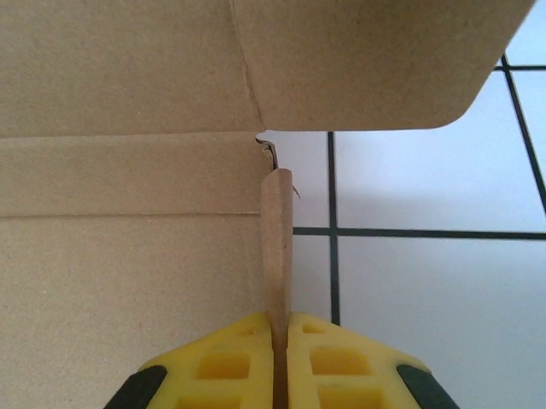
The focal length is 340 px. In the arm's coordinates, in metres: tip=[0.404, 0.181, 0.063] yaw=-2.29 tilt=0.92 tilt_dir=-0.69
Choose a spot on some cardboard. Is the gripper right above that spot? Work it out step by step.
Cardboard: pixel (131, 234)
Going straight down, the gripper lands at: (286, 345)
Error right in the image ≈ -0.069 m
Error up in the image ≈ 0.049 m
Image right, in the arm's axes = (cos(yaw), sin(yaw)) = (cos(-2.29), sin(-2.29)) = (-0.659, -0.752)
Image up, in the arm's axes = (-sin(yaw), cos(yaw)) = (0.752, -0.659)
Move = error right × image right + error up × image up = -0.069 × (-0.659, -0.752) + 0.049 × (0.752, -0.659) = (0.082, 0.020) m
New position = tip + move = (0.404, 0.181) + (0.082, 0.020) = (0.486, 0.201) m
Distance to move = √(0.082² + 0.020²) = 0.084 m
Lined up (within 0.02 m)? 0.084 ≥ 0.02, so no
